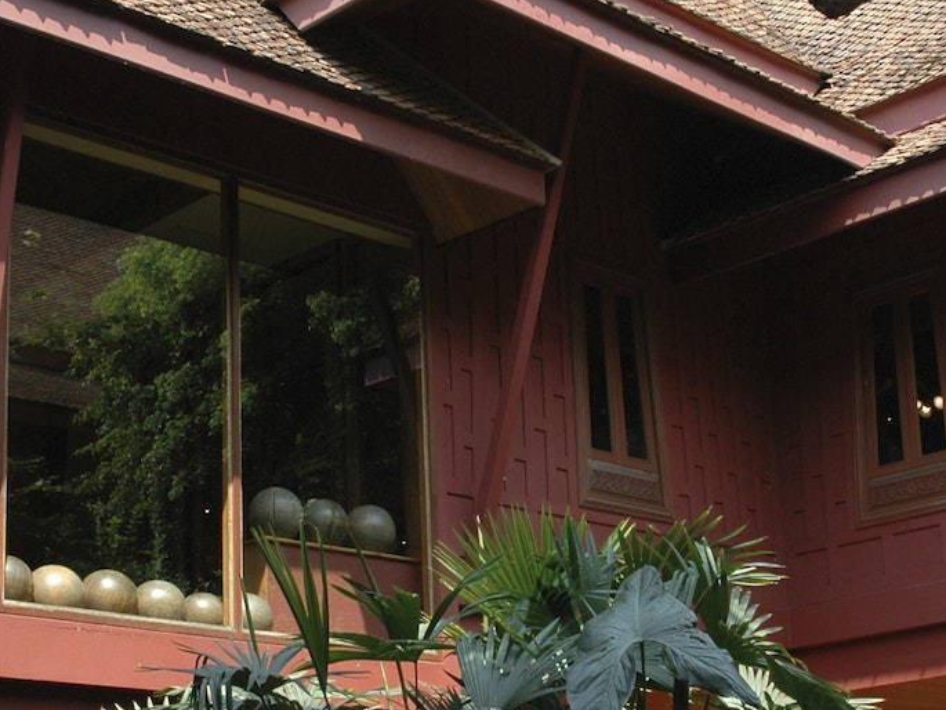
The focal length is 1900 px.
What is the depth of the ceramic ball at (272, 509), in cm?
1038.3
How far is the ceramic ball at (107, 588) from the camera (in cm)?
951.6
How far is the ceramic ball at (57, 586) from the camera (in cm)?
928.1
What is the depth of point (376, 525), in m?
10.906
